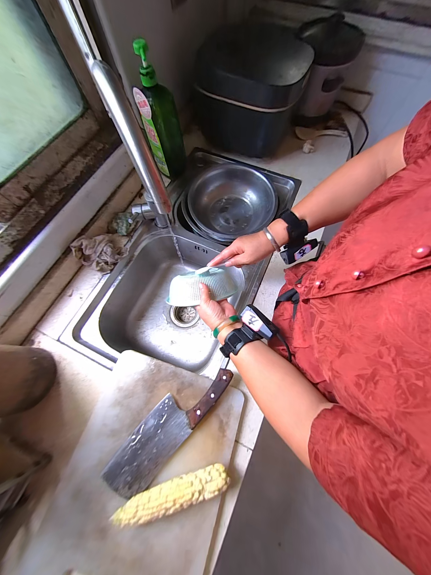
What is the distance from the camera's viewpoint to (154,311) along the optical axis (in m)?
0.674

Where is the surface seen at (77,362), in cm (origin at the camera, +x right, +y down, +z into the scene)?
(-32.7, 17.7, 44.5)

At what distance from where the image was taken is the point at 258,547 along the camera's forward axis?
35.39 inches

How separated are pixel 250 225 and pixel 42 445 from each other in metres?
0.774

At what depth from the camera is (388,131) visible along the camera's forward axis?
0.717 metres

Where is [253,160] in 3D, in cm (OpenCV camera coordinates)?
(13.2, -44.0, 65.0)

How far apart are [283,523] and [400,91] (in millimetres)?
1914

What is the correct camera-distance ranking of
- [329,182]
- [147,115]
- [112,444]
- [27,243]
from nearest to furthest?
1. [329,182]
2. [112,444]
3. [27,243]
4. [147,115]

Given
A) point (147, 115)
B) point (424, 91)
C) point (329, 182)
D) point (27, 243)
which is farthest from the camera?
point (424, 91)

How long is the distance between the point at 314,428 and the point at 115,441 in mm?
382

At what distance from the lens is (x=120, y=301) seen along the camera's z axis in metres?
0.650

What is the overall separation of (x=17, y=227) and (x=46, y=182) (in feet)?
0.385

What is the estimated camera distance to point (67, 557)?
0.321 m

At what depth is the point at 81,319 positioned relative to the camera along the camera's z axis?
494 millimetres

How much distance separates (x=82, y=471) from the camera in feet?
1.180

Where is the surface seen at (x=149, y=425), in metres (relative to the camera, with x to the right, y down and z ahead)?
(-0.134, 0.279, 0.379)

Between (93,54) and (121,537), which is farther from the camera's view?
(93,54)

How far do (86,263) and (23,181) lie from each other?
7.81 inches

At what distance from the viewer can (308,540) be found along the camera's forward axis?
2.952ft

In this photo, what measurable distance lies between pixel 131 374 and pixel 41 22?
2.207 feet

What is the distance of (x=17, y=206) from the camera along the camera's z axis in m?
0.389

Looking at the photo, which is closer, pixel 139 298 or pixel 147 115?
pixel 147 115

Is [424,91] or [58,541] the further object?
[424,91]
